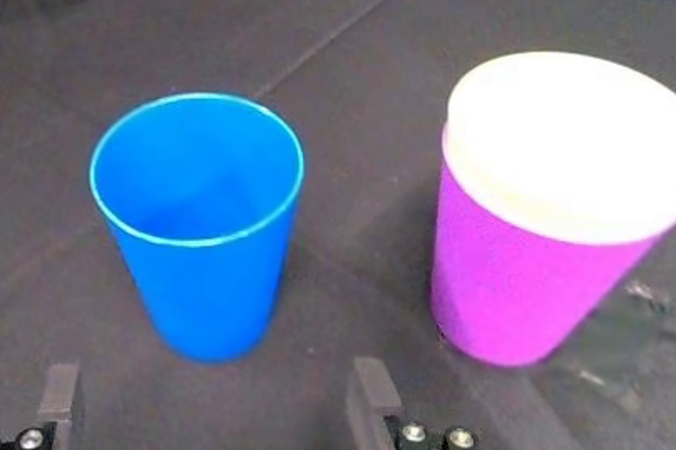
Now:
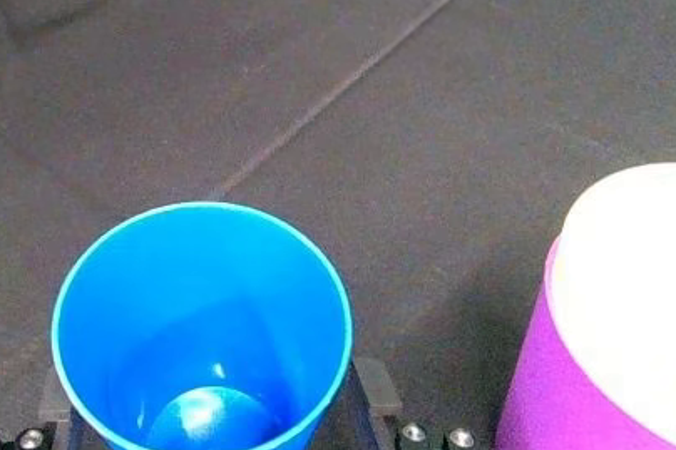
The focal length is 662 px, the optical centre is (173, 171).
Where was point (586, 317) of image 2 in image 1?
[463, 151]
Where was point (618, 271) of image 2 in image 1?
[486, 121]
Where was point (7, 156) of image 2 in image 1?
[40, 101]
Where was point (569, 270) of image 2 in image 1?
[454, 123]
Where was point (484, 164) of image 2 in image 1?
[438, 100]
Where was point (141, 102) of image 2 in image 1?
[152, 58]
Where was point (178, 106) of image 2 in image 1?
[183, 60]
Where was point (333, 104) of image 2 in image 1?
[314, 57]
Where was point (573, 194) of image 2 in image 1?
hidden
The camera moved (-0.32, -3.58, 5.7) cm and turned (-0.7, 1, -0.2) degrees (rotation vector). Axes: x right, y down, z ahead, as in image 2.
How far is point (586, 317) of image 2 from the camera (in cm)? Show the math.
Match in image 1: (463, 151)
Lens distortion: small
Without the rotation = (463, 151) rotated by (0.7, -1, 0.2) degrees = (450, 144)
Disparity in y = 144 − 317 = -173 px
Pixels from centre = 144 − 171 = -27 px
Depth = (focal length × move down − pixels from centre × move ahead) ÷ disparity = (662 × (-3.58) − (-27) × 5.7) ÷ (-173) = (-2369.96 − (-153.9)) ÷ (-173) = -2216.06 ÷ (-173) = 12.8 cm
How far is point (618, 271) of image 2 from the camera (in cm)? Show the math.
Match in image 1: (486, 121)
Lens distortion: small
Without the rotation = (486, 121) rotated by (0.7, -1, 0.2) degrees = (472, 114)
Disparity in y = 114 − 271 = -157 px
Pixels from centre = 114 − 171 = -57 px
Depth = (focal length × move down − pixels from centre × move ahead) ÷ disparity = (662 × (-3.58) − (-57) × 5.7) ÷ (-157) = (-2369.96 − (-324.9)) ÷ (-157) = -2045.06 ÷ (-157) = 13.0 cm
